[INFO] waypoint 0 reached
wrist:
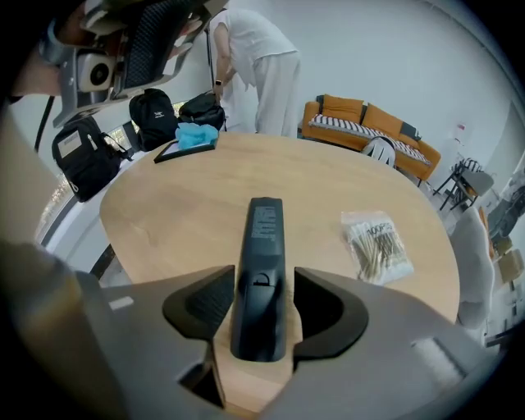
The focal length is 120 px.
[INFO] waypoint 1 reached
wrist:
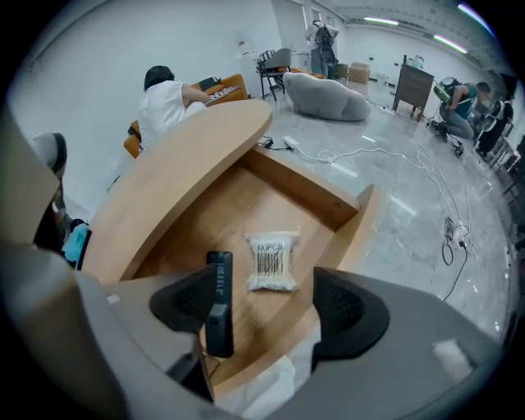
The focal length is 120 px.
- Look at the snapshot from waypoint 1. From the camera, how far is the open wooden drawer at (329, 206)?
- 0.185 meters.
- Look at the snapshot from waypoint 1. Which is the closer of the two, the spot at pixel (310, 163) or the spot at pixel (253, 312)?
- The spot at pixel (253, 312).
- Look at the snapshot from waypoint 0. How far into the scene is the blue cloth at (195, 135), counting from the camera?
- 0.327 meters.
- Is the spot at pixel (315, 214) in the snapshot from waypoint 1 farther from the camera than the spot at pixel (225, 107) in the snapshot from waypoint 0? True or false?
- False.
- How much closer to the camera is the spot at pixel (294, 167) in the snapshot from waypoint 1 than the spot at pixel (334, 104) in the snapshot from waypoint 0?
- 1.024 meters.
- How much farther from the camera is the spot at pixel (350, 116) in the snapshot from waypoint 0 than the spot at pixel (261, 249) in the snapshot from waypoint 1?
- 1.013 meters.
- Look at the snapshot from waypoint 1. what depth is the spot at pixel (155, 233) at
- 0.116 meters.
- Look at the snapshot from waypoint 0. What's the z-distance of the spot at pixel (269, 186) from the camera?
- 0.207 meters.
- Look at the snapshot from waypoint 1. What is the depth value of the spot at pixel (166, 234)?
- 0.219 meters.
